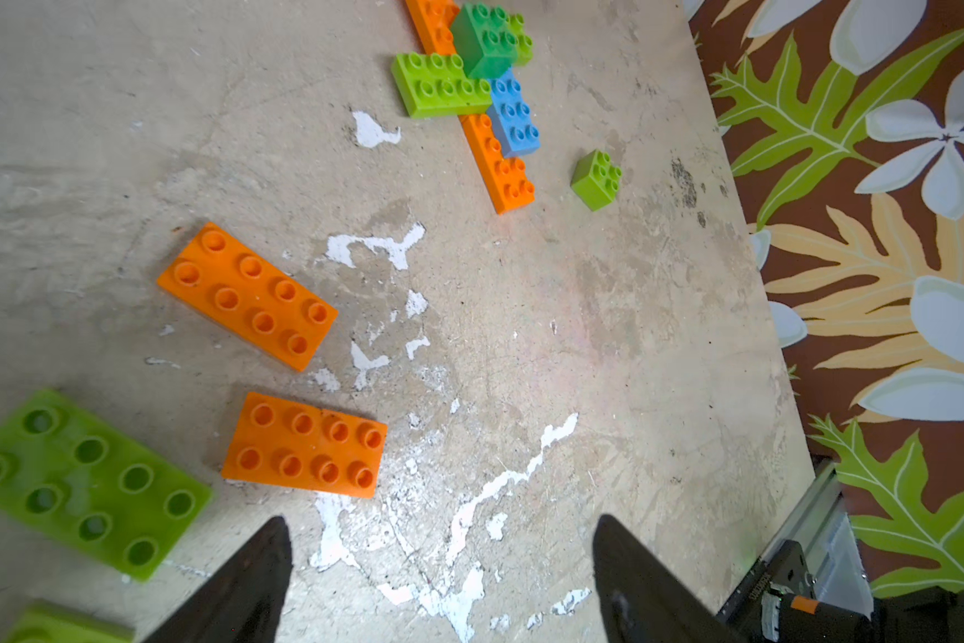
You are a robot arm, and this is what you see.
Q1. To line up sideways with the orange brick at x=219, y=275, should the gripper move to the left or to the right?
A1. left

Q2. What lateral direction should the gripper take to approach the lime green brick at x=53, y=467?
A2. left

Q3. Image-space vertical direction needed to move the orange brick at x=219, y=275 onto the lime green brick at x=53, y=467: up or down?
A3. down

